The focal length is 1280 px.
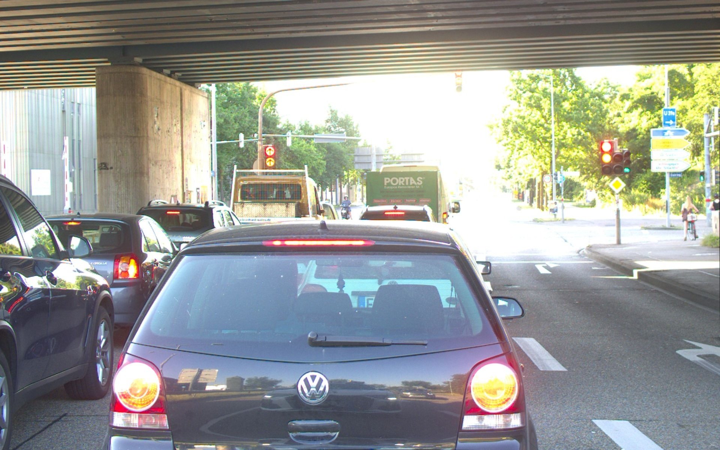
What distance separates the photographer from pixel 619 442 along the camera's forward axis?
27.9ft

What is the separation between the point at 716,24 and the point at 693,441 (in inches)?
824

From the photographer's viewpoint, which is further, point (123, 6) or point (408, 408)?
point (123, 6)

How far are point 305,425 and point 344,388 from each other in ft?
0.59

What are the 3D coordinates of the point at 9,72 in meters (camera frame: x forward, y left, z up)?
(33.86, 9.18, 3.88)

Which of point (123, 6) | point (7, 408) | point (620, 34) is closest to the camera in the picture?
point (7, 408)

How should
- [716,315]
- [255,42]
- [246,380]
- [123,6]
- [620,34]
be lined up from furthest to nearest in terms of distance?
[255,42] > [620,34] > [123,6] > [716,315] > [246,380]

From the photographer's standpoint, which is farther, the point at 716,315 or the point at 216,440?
the point at 716,315

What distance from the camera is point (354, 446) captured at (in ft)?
14.3

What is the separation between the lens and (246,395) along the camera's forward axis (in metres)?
4.40

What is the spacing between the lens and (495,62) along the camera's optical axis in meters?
33.8

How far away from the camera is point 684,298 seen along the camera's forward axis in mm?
21949

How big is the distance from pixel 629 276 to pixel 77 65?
14671mm

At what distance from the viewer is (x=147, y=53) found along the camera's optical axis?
3102 cm

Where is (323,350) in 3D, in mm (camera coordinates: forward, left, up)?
(4416, 116, -443)

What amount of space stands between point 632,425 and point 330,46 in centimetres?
2150

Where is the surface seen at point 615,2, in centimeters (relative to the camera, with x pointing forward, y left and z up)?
(2363, -475, 397)

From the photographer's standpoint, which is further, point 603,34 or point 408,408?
point 603,34

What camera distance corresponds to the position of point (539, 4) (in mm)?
23448

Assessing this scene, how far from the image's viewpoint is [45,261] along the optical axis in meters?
8.49

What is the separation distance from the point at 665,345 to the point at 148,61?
19.2 m

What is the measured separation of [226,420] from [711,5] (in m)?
21.4

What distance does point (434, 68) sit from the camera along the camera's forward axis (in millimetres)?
35246
